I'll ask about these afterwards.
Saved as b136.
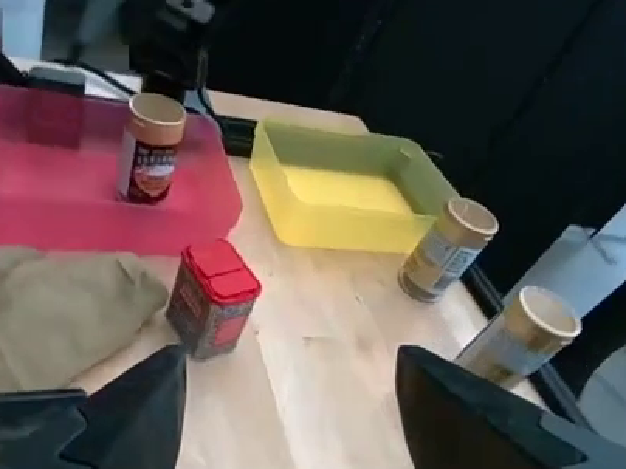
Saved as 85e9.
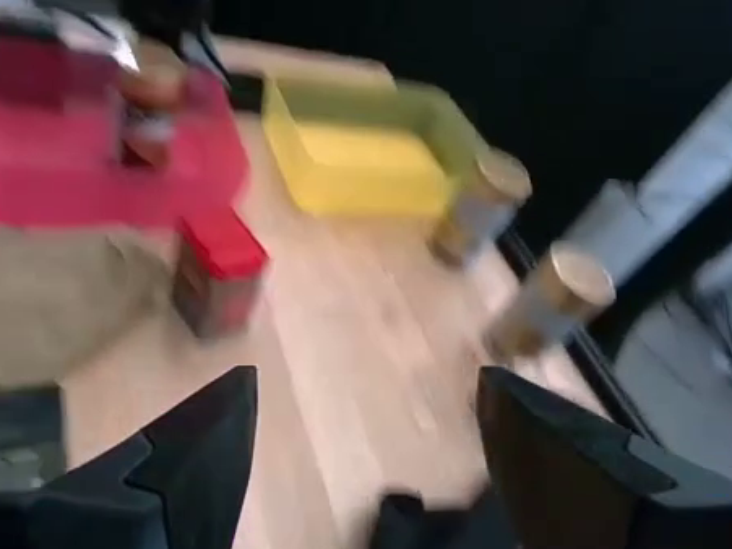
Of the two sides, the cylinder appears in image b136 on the left.
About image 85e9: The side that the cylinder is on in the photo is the right.
